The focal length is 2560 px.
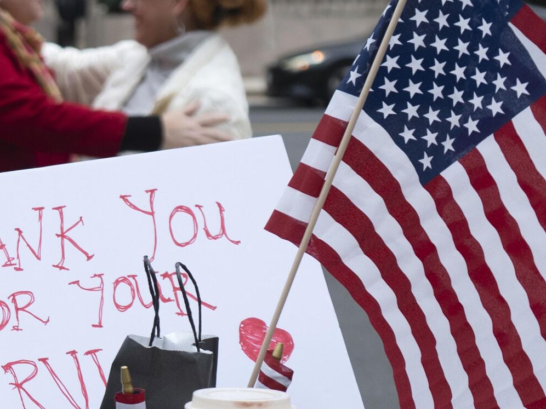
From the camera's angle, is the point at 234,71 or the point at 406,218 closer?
the point at 406,218

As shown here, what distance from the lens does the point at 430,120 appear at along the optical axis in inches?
174

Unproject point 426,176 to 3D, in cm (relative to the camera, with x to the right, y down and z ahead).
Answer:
(27, -5, 445)

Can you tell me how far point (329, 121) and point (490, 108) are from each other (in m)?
0.29

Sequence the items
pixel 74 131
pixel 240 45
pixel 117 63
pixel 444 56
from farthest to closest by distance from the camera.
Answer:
pixel 240 45 → pixel 117 63 → pixel 74 131 → pixel 444 56

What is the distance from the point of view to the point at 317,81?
36.6 metres

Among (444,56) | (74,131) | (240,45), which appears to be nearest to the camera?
(444,56)

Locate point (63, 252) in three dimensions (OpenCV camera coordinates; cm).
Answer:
(-38, 9, 468)

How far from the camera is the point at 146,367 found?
405cm

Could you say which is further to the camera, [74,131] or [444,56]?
[74,131]

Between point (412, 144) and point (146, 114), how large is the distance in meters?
2.87

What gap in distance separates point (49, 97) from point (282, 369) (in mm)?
2851

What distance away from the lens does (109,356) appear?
15.2 ft

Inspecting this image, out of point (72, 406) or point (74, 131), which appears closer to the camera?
point (72, 406)

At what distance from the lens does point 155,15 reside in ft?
23.0

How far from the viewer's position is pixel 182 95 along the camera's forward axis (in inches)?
267

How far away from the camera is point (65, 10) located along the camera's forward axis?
43284 millimetres

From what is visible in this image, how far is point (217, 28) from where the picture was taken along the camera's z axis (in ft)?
23.5

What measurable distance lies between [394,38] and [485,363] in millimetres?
593

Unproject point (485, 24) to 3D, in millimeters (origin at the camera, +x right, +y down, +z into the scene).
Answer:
(358, -303, 4330)

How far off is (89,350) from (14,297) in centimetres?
17

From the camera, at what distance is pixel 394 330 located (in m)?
4.60

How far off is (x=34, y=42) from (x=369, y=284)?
2771mm
